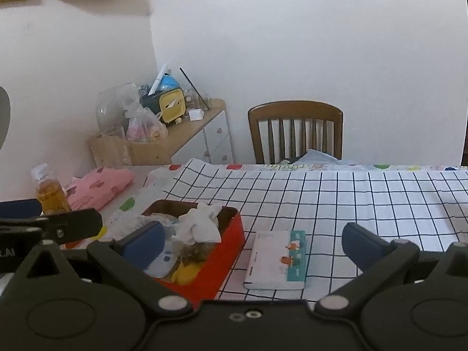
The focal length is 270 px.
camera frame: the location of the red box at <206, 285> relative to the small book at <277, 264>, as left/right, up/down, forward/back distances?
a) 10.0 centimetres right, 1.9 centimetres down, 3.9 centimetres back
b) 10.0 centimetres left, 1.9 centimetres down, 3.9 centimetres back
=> b) 10.0 centimetres left, 1.9 centimetres down, 3.9 centimetres back
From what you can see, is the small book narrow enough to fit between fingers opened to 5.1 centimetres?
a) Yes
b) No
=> b) No
